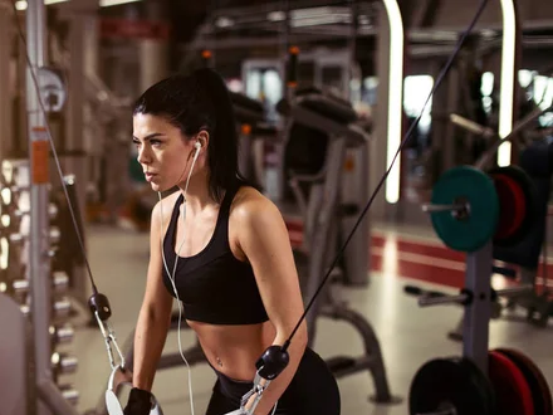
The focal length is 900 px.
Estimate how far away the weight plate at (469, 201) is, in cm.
334.8
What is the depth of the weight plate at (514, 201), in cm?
338.7
